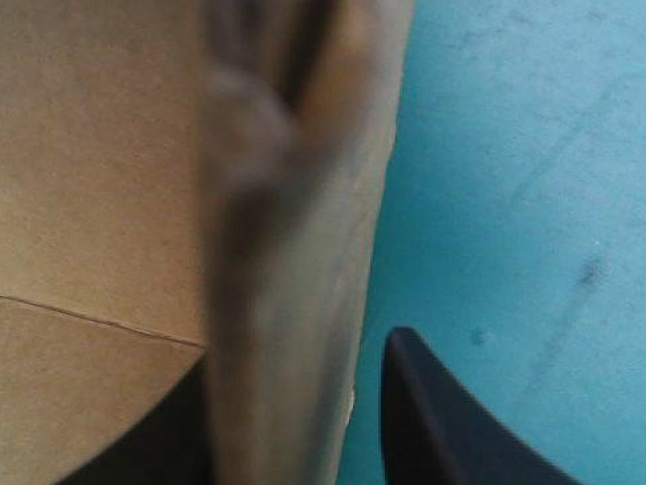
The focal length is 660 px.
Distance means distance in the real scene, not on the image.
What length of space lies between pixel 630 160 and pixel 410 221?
67 millimetres

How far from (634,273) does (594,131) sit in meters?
0.045

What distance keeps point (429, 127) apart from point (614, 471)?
121mm

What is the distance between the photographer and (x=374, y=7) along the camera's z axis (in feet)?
0.652

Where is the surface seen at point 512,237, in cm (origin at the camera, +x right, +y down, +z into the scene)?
(5.9, -0.2, 20.6)

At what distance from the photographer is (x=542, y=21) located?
194 mm

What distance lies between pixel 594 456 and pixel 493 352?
44 millimetres

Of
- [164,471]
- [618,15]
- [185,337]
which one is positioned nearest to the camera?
[164,471]

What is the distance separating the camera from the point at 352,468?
22.6 centimetres

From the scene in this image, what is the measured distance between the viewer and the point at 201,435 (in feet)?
0.276

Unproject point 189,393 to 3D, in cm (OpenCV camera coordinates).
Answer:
(-1.9, 2.1, 9.4)

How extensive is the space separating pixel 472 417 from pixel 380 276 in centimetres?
12.4

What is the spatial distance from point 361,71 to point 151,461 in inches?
5.85

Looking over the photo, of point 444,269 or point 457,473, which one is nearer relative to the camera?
point 457,473

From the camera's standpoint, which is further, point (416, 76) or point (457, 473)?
point (416, 76)

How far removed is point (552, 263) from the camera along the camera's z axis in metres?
0.205

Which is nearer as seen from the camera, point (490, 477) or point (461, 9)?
point (490, 477)

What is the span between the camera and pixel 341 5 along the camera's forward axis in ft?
0.646

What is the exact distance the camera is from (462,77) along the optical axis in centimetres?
20.0

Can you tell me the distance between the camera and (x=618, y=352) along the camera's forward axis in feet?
0.677

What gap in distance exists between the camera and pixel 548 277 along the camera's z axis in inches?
8.11

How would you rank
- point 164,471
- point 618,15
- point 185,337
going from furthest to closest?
point 185,337 > point 618,15 > point 164,471

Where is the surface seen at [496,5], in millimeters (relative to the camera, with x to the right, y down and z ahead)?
(52, -71, 195)
